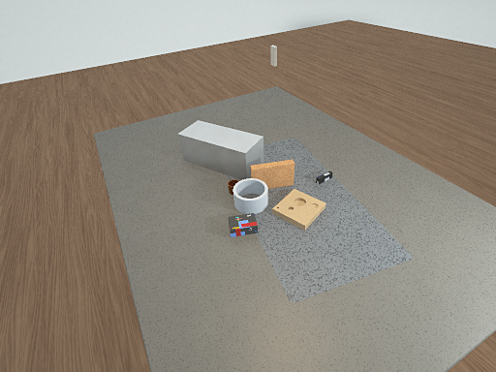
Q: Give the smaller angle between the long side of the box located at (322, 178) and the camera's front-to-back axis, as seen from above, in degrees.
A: 59
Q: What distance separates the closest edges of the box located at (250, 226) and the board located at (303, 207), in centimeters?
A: 5.1
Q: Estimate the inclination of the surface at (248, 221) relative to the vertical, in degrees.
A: 90
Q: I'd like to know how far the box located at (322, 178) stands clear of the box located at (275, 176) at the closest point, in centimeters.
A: 6.5
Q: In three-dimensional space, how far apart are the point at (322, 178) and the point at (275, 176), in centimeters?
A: 13.6
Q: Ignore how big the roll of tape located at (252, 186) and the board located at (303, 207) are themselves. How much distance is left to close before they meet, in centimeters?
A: 2.5
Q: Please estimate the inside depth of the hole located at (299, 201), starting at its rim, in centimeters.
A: 1.0
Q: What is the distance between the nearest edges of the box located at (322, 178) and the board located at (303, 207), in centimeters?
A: 7.2
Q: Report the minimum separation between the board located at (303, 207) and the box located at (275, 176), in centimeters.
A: 3.4
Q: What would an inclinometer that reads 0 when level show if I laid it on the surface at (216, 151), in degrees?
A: 90
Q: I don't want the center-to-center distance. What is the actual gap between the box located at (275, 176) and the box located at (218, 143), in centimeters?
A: 2.7
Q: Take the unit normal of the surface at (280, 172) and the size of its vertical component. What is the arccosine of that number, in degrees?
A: 90
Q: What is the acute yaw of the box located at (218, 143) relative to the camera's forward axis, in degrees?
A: 56
